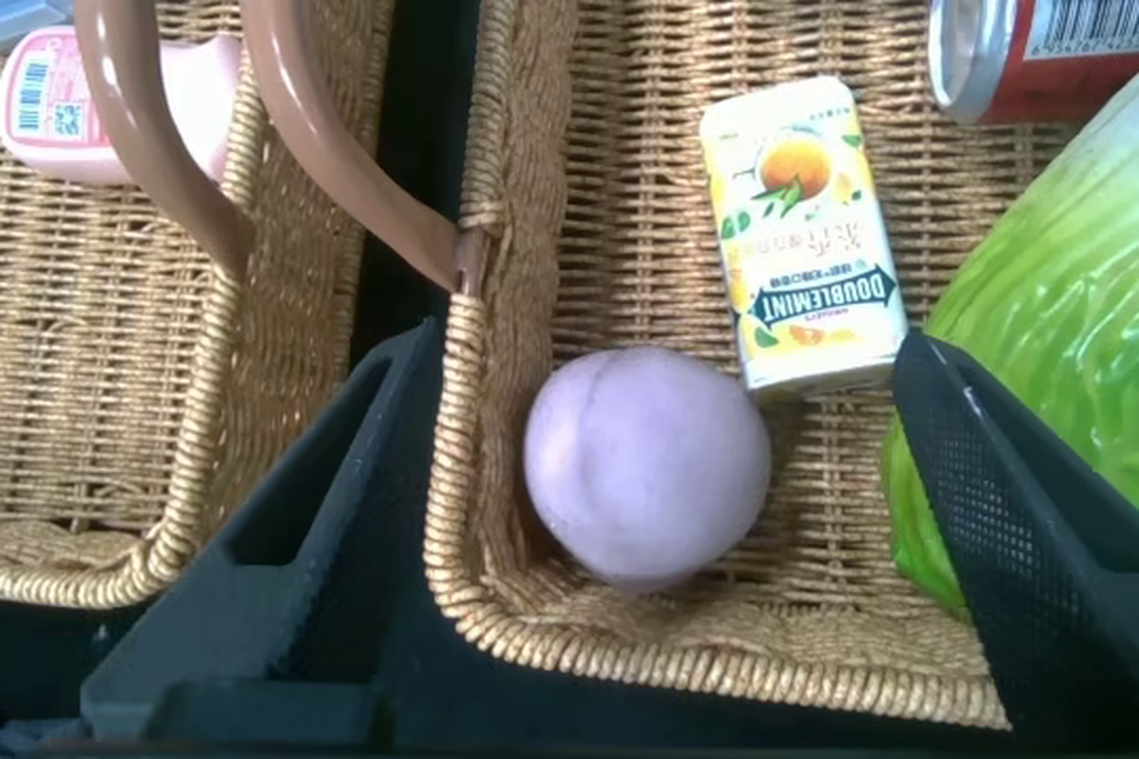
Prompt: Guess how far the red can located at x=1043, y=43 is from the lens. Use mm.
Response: It's roughly 167 mm from the lens.

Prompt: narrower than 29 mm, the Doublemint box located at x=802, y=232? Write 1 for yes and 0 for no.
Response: 0

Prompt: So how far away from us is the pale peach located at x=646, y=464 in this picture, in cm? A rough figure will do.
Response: 17 cm or so.

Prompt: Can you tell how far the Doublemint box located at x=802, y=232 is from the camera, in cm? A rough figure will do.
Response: Close to 18 cm.

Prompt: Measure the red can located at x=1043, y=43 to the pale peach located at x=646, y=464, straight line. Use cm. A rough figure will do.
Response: ~14 cm

